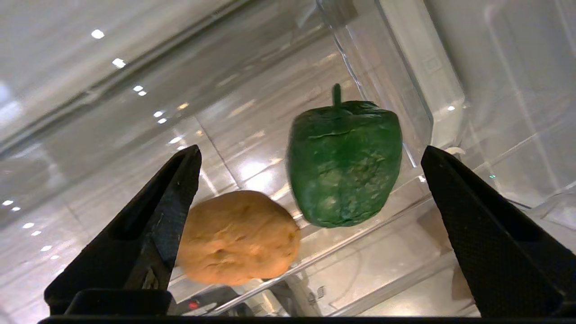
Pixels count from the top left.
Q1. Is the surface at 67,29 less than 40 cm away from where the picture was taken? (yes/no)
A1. Yes.

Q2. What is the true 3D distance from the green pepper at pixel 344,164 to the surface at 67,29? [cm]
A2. Around 22.0 cm, point to point.

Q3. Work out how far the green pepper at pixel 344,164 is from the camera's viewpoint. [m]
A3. It's 0.163 m away.

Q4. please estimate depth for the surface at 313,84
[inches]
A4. The depth is 10.7 in.

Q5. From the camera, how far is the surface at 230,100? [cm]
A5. About 27.7 cm from the camera.

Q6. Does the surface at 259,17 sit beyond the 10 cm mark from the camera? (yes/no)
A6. Yes.

